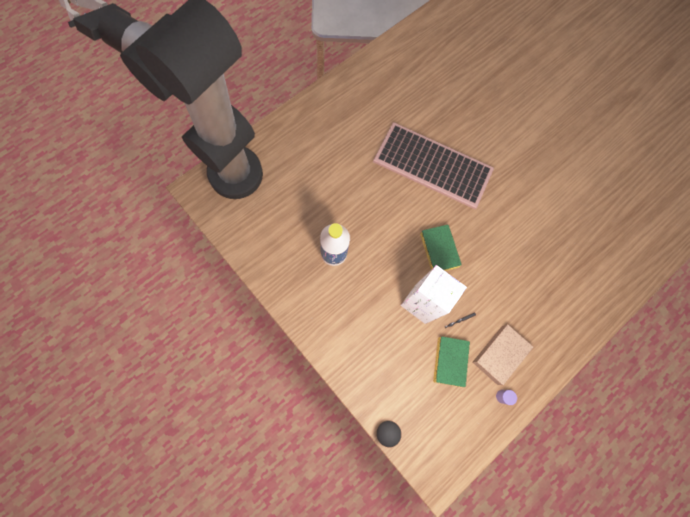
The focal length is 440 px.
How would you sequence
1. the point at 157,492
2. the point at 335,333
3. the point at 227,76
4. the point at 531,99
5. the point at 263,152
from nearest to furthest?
the point at 335,333 → the point at 263,152 → the point at 531,99 → the point at 157,492 → the point at 227,76

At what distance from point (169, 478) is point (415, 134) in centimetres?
143.3

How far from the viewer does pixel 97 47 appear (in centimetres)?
198.7

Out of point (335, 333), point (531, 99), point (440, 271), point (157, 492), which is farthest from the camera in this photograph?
point (157, 492)

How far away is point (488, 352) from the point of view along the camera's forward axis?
103.4 cm

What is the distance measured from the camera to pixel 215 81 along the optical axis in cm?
70.0

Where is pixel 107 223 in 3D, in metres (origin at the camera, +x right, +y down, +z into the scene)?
(-0.966, -0.142, 1.784)

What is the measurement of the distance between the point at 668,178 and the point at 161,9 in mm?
2161

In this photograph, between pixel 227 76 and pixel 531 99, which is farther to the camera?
pixel 227 76

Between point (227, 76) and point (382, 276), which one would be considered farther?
point (227, 76)

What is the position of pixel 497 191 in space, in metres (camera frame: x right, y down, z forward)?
(0.410, -0.180, 1.181)

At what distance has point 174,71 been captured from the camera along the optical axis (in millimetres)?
630

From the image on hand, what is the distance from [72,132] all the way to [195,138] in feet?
4.350

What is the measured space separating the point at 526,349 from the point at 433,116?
26.27 inches

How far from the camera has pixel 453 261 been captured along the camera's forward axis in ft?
3.606

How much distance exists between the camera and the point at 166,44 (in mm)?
625

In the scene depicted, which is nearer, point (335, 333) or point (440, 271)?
point (440, 271)

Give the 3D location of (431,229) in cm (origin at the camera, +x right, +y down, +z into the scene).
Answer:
(22.1, -7.4, 111.8)

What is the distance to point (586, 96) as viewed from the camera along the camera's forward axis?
4.165 ft

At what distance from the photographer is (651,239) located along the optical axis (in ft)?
3.825

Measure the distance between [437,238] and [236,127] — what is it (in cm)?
54.8

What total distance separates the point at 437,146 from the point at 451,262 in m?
0.325

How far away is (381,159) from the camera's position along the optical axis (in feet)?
3.843
